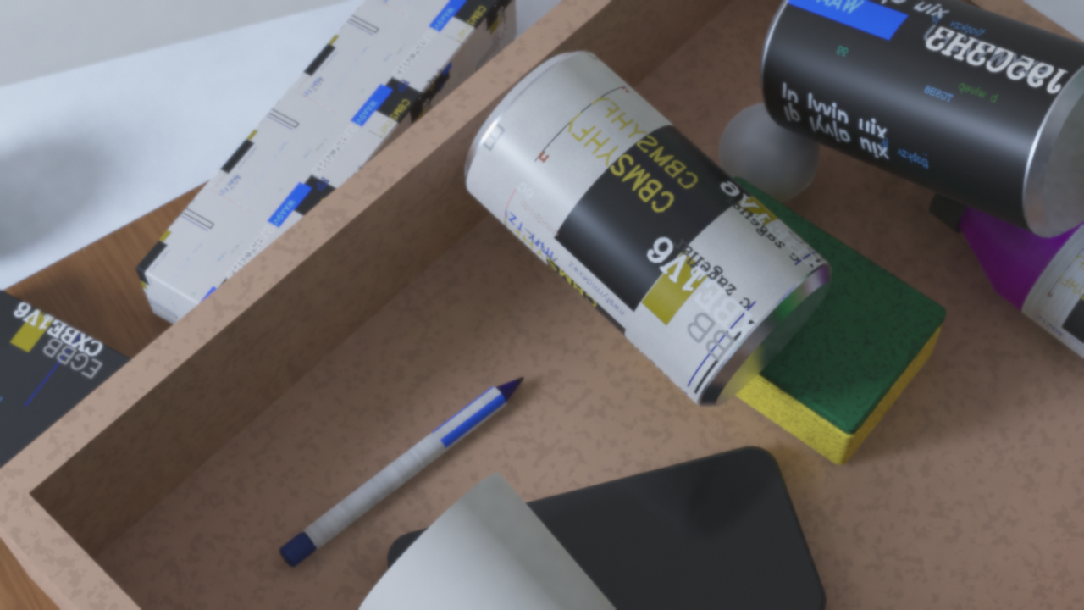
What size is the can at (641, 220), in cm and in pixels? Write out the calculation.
True size ≈ 12.9 cm
Endpoints: (507, 96), (780, 349)
Size in pixels = √((780 - 507)² + (349 - 96)²) = 372 px
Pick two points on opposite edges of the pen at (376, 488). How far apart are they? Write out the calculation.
True size ≈ 11.2 cm
Endpoints: (284, 559), (523, 377)
Size in pixels = √((523 - 284)² + (559 - 377)²) = 300 px
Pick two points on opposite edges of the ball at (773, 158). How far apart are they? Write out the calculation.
True size ≈ 3.9 cm
Endpoints: (726, 125), (808, 184)
Size in pixels = √((808 - 726)² + (184 - 125)²) = 101 px
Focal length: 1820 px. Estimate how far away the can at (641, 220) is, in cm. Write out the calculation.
Depth = focal length · true size / size in pixels = 1820 · 12.9 / 372 = 63.1 cm
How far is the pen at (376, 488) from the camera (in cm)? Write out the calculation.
Depth = focal length · true size / size in pixels = 1820 · 11.2 / 300 = 67.9 cm
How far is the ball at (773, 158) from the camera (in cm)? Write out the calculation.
Depth = focal length · true size / size in pixels = 1820 · 3.9 / 101 = 70.3 cm
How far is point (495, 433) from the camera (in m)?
0.683
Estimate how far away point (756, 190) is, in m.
0.694
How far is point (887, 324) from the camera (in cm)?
66.5
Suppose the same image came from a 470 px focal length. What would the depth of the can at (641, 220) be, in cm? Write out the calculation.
Depth = focal length · true size / size in pixels = 470 · 12.9 / 372 = 16.3 cm
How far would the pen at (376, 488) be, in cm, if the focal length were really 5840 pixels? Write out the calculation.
Depth = focal length · true size / size in pixels = 5840 · 11.2 / 300 = 218.0 cm
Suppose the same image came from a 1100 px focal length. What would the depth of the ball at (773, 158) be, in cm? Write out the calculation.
Depth = focal length · true size / size in pixels = 1100 · 3.9 / 101 = 42.5 cm
